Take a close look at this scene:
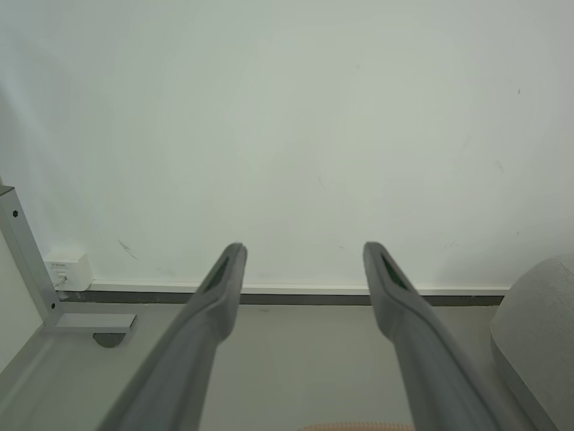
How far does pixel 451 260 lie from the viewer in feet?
2.487

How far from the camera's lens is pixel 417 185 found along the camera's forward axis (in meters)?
0.649

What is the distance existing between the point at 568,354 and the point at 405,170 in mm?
419

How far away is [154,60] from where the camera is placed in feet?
1.660

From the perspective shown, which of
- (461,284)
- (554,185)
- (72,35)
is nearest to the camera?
(72,35)

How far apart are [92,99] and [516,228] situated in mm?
996

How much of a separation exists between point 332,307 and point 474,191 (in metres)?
0.453

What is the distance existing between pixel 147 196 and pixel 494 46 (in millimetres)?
751

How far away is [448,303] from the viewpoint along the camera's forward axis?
0.809 m

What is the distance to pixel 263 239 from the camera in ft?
2.267

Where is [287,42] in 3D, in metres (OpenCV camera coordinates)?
(0.001, -0.304, 0.503)

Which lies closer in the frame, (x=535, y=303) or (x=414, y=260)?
(x=535, y=303)

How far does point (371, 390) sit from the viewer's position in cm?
58.8

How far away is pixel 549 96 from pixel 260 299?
0.799 meters

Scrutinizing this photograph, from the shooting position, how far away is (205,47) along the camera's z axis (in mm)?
501

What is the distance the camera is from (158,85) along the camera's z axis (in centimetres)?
52.6

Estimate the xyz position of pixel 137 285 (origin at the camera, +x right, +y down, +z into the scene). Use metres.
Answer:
(-0.363, 0.171, 0.720)

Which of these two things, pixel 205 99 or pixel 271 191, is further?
pixel 271 191

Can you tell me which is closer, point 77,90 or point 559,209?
point 77,90

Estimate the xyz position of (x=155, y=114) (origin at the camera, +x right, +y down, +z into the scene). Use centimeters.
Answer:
(-24.9, -19.1, 54.8)

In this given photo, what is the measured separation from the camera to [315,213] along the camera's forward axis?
0.667 m

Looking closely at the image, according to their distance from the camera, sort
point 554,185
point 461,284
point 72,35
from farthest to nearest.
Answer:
point 461,284 > point 554,185 > point 72,35

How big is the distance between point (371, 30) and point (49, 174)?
2.236 feet
